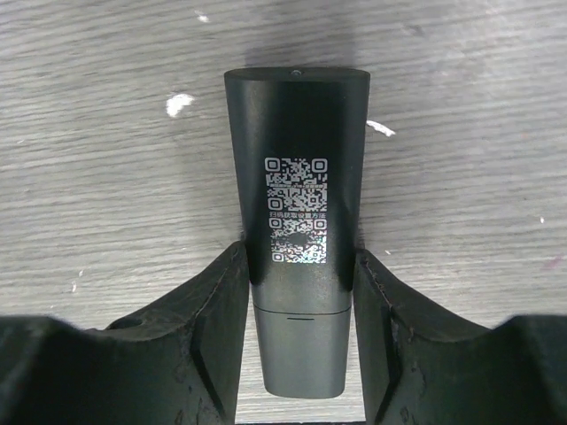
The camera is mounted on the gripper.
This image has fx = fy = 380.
<question>Can you tell how far the surface at (166, 169) is from the camera?</question>
<answer>13.8 cm</answer>
<question>Can you tell how far the surface at (355, 138) is from the camera?</question>
<answer>10.9 cm</answer>
<question>Can you tell how far the surface at (41, 36) is from the camera?</question>
<answer>11.8 cm</answer>
<question>Can you tell how far the surface at (232, 348) is from the camera?</question>
<answer>11.4 cm</answer>
<question>Can you tell how far the surface at (145, 131) is from the camera?</question>
<answer>13.1 cm</answer>
